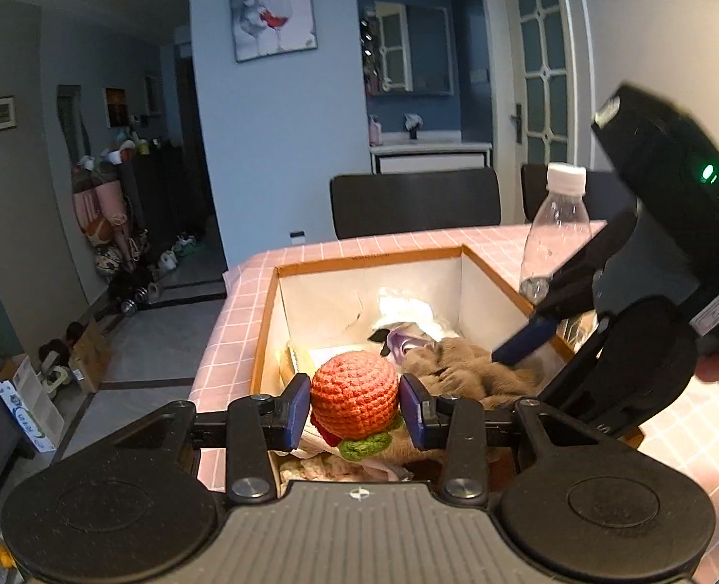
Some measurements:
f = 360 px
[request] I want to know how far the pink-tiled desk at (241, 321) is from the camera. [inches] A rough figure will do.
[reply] 20 inches
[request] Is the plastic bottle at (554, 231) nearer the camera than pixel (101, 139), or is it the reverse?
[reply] the plastic bottle at (554, 231)
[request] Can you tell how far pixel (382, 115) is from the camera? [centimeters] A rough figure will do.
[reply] 231 centimeters
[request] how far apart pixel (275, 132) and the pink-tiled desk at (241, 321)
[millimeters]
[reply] 1593 millimeters
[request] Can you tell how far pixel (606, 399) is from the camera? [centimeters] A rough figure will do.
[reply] 11 centimeters
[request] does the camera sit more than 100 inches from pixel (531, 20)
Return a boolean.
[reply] false
